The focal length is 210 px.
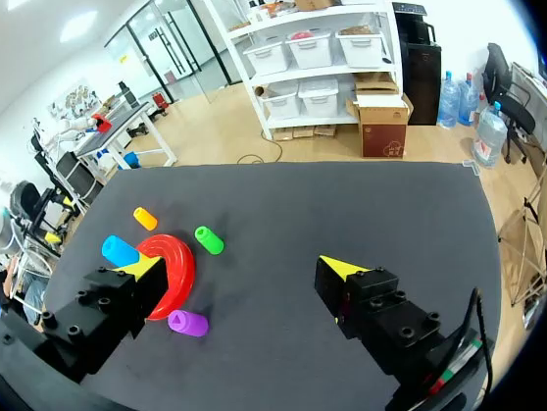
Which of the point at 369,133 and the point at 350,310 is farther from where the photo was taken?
the point at 369,133

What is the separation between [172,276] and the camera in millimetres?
306

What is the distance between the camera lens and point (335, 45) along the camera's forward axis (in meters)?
1.161

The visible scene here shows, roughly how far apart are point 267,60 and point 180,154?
140.3 centimetres

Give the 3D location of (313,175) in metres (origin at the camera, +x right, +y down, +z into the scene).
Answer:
(0.076, -0.056, 0.386)

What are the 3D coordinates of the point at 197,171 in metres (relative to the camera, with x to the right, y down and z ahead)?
(-0.194, -0.087, 0.501)

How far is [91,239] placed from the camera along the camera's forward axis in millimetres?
466

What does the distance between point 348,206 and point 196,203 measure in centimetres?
30.7

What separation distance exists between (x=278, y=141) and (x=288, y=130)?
0.453 feet

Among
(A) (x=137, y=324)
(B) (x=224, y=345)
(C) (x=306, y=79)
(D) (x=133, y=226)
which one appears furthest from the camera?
(C) (x=306, y=79)

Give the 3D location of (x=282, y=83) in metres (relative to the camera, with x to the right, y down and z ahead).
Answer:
(0.106, -1.045, 1.577)

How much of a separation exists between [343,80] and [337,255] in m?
1.640

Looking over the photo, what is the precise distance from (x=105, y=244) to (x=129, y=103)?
3.851 metres

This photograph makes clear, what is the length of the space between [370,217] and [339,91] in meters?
1.536

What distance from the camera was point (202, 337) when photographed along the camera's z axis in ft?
0.820

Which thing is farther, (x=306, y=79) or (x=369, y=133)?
(x=306, y=79)

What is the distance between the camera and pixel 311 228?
1.057 ft

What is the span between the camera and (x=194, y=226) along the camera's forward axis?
392 mm

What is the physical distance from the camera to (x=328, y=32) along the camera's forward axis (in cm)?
104.3

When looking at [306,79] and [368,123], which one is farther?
[306,79]

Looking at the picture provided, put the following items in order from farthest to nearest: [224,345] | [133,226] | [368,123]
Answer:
[368,123] > [133,226] > [224,345]

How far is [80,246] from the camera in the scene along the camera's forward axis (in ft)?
1.522

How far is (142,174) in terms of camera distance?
0.598 m
